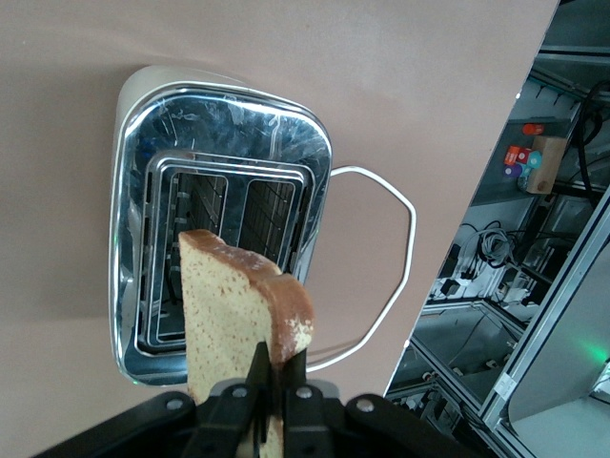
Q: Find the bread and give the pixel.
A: [233, 324]
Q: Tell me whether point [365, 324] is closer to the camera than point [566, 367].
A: Yes
